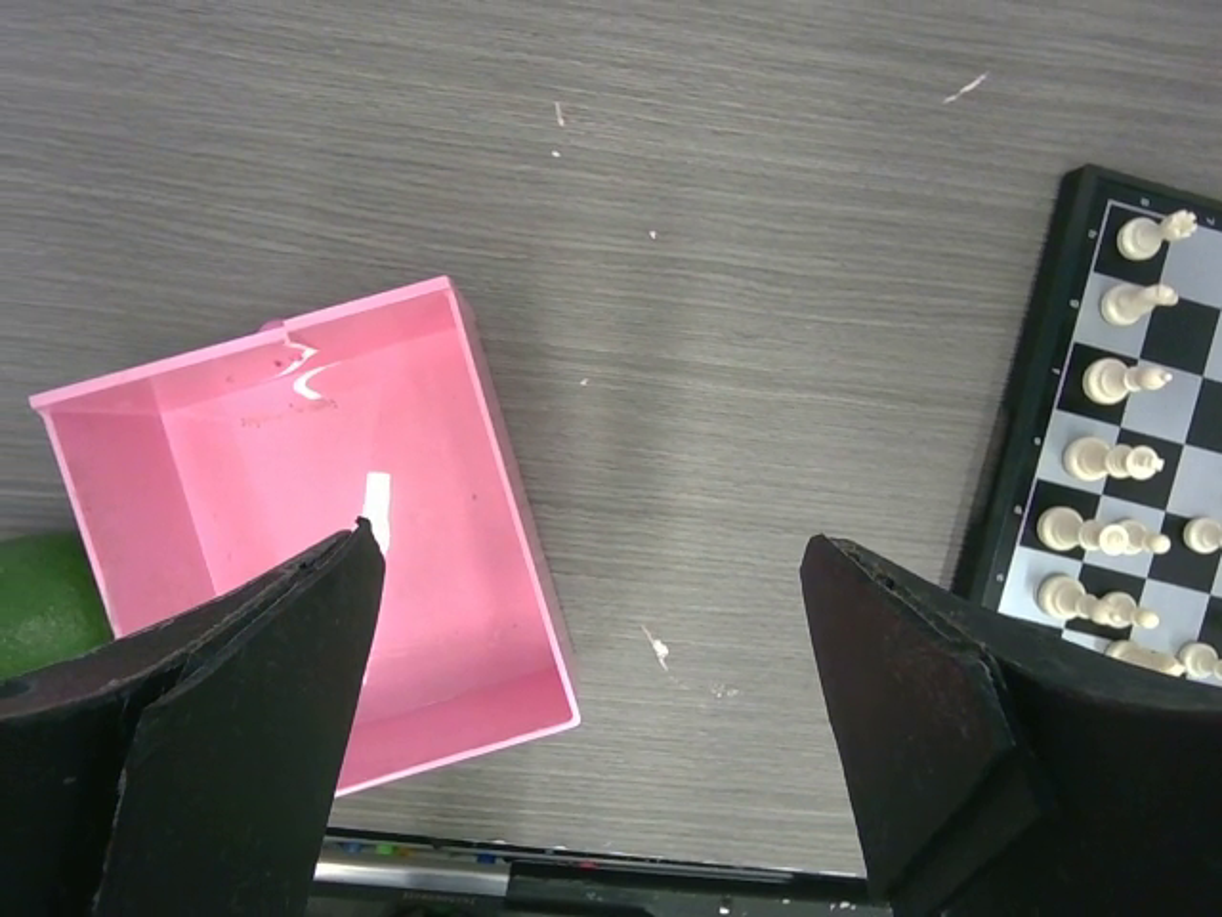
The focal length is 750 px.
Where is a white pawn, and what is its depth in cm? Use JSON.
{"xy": [1110, 381], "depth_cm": 32.3}
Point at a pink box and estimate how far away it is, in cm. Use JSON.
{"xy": [214, 459], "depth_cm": 32.9}
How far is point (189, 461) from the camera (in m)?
0.328
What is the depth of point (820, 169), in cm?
33.8
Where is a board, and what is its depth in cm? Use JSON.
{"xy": [1066, 335], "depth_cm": 33.0}
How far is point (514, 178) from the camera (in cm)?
33.2
